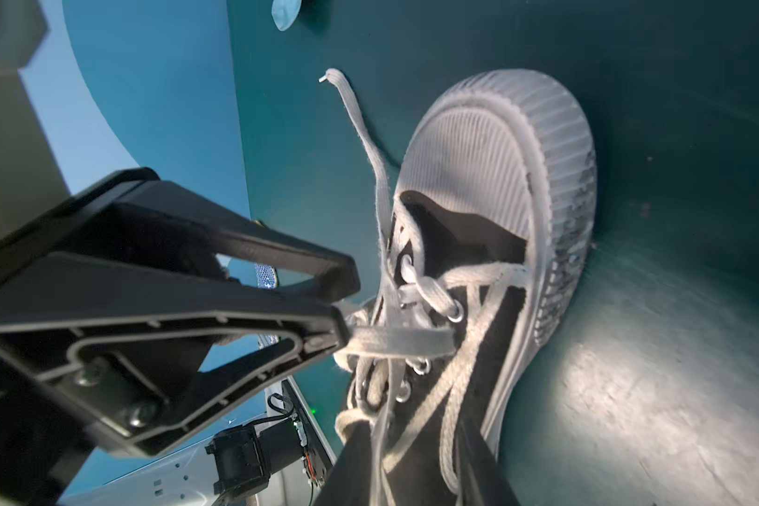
- Is the straight-line distance from the robot's fingertips to the white ribbed toe cap @ <481, 159> more than 14 centimetres?
A) Yes
B) No
- B) No
- Which horizontal direction in the frame should the gripper slide to get away from the sneaker @ <502, 316>?
A) right
B) left
- B) left
- Picture-wise, does getting the white ribbed toe cap @ <481, 159> to the sneaker @ <502, 316> require moving it down or up?
A) up
B) down
- B) down
